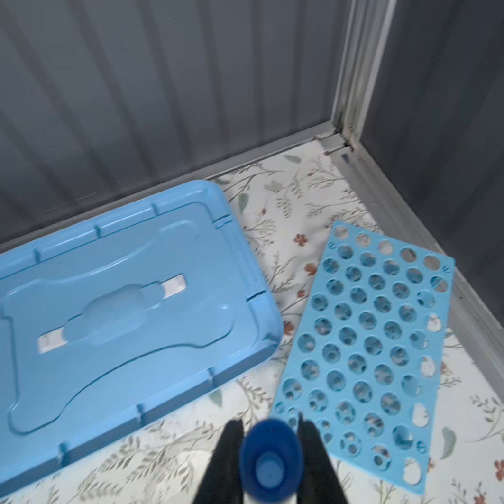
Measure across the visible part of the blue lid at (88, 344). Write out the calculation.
True size ≈ 24.4 cm
Edges: (39, 238), (129, 432)
Size in the image = √((129 - 39)² + (432 - 238)²) = 214 px
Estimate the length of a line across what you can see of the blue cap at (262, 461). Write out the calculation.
True size ≈ 1.4 cm
Edges: (239, 461), (302, 461)
Size in the image = 302 - 239 = 63 px
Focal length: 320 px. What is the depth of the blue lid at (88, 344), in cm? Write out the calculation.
Depth = focal length × true size / size in the image = 320 × 24.4 / 214 = 36.5 cm
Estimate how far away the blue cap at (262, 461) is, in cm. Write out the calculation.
Depth = focal length × true size / size in the image = 320 × 1.4 / 63 = 7.1 cm
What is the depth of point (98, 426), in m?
0.313
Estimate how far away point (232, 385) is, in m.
0.331
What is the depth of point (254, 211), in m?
0.427
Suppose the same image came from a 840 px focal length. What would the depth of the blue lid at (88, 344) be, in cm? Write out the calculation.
Depth = focal length × true size / size in the image = 840 × 24.4 / 214 = 95.8 cm
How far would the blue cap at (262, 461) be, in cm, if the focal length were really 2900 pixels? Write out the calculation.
Depth = focal length × true size / size in the image = 2900 × 1.4 / 63 = 64.4 cm
